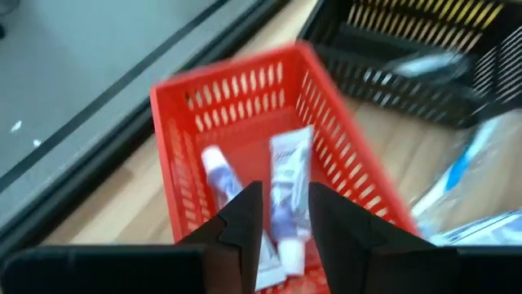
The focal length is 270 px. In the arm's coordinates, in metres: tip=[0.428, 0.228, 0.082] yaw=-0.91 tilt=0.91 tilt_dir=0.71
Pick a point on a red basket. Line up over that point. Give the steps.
Red basket: pixel (234, 102)
Going straight down, the gripper lands at: (286, 232)
Offset right in the picture: about -0.035 m
Offset up in the picture: about 0.097 m
Picture right, in the arm's axes = (cos(yaw), sin(yaw)) = (cos(-0.91), sin(-0.91)) = (0.614, -0.790)
Picture up, in the arm's axes = (-sin(yaw), cos(yaw)) = (0.790, 0.614)
Move = offset right * picture right + offset up * picture up = -0.035 * (0.614, -0.790) + 0.097 * (0.790, 0.614) = (0.055, 0.087) m
New position = tip + move = (0.428, 0.228) + (0.055, 0.087) = (0.483, 0.315) m
Length of the move = sqrt(0.055^2 + 0.087^2) = 0.103 m
Lined up before moving (within 0.02 m)? 0.103 >= 0.02, so no
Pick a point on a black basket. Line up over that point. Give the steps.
Black basket: pixel (363, 33)
Going straight down, the gripper lands at: (286, 232)
Offset right in the picture: about 0.086 m
Offset up in the picture: about 0.193 m
Picture right, in the arm's axes = (cos(yaw), sin(yaw)) = (cos(-0.91), sin(-0.91)) = (0.614, -0.790)
Picture up, in the arm's axes = (-sin(yaw), cos(yaw)) = (0.790, 0.614)
Move = offset right * picture right + offset up * picture up = 0.086 * (0.614, -0.790) + 0.193 * (0.790, 0.614) = (0.205, 0.051) m
New position = tip + move = (0.428, 0.228) + (0.205, 0.051) = (0.633, 0.279) m
Length of the move = sqrt(0.205^2 + 0.051^2) = 0.211 m
Lined up before moving (within 0.02 m)? 0.211 >= 0.02, so no
